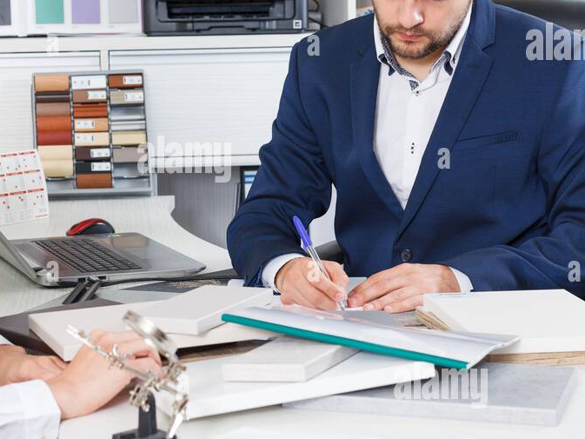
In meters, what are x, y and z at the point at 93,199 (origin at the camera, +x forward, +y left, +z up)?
(2.71, 0.52, 0.05)

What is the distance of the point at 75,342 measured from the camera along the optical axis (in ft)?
3.75

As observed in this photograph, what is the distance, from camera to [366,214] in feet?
6.22

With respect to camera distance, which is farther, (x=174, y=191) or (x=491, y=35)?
(x=174, y=191)

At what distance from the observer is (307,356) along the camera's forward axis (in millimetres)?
1022

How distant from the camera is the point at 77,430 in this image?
0.95 meters

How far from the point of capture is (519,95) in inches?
71.5

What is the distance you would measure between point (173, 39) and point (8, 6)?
20.4 inches

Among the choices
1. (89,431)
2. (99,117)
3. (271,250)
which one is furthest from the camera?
(99,117)

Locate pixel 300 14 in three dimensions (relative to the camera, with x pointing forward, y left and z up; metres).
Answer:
(3.11, -0.02, 0.61)

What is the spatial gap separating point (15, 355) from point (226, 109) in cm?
198

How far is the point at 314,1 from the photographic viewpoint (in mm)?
3385

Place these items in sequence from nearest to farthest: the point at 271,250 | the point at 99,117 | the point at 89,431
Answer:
the point at 89,431
the point at 271,250
the point at 99,117

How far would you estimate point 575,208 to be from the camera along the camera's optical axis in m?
1.74

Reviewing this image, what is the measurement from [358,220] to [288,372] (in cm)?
93

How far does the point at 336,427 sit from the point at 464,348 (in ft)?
0.55

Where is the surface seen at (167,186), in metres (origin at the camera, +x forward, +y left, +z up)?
(3.46, 0.41, 0.11)

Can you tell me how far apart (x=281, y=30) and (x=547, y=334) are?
6.89ft

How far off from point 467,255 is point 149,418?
79 centimetres

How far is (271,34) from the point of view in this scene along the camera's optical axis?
10.1 feet

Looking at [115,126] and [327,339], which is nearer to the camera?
[327,339]

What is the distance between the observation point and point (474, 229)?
183cm
